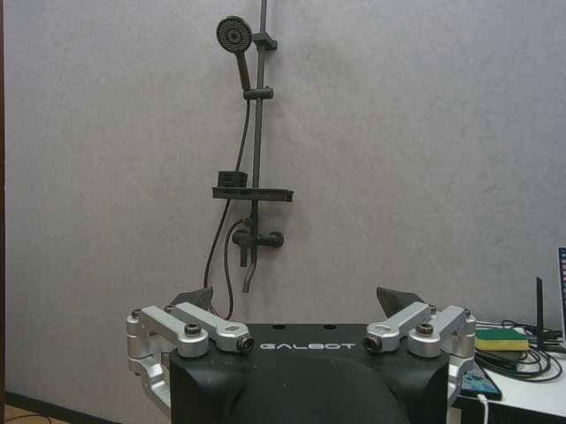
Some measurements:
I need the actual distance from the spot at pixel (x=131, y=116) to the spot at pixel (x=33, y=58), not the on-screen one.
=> Approx. 67cm.
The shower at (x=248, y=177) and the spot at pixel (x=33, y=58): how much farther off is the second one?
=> Approx. 35cm.
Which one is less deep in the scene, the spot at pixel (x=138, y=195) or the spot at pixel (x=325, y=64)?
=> The spot at pixel (x=325, y=64).
